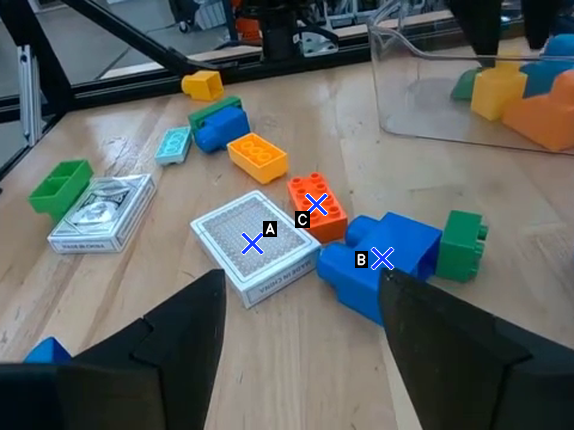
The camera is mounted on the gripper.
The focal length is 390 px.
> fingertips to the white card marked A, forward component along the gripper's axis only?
16.3 centimeters
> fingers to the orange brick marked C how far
19.6 centimeters
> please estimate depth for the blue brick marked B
23.3 centimeters
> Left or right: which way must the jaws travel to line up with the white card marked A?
left
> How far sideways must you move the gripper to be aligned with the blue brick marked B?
right 6.1 centimeters
